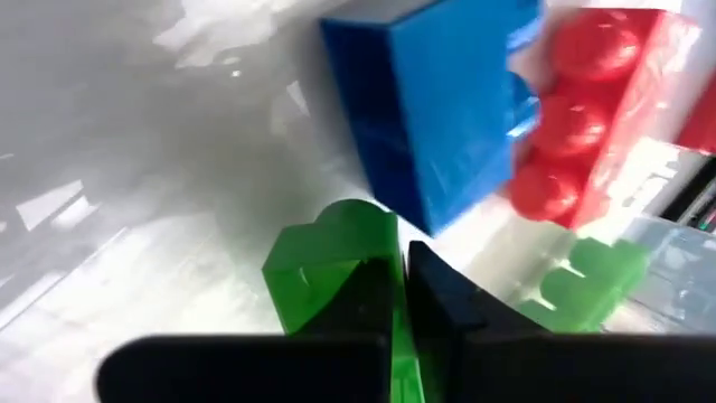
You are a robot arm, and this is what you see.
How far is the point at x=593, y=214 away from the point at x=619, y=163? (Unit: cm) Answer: roughly 2.6 cm
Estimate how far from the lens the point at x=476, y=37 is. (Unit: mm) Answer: roughly 85 mm
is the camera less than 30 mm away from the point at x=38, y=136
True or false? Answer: false
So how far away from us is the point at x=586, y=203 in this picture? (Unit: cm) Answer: roughly 16.7 cm
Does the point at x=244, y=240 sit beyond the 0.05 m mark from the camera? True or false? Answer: true
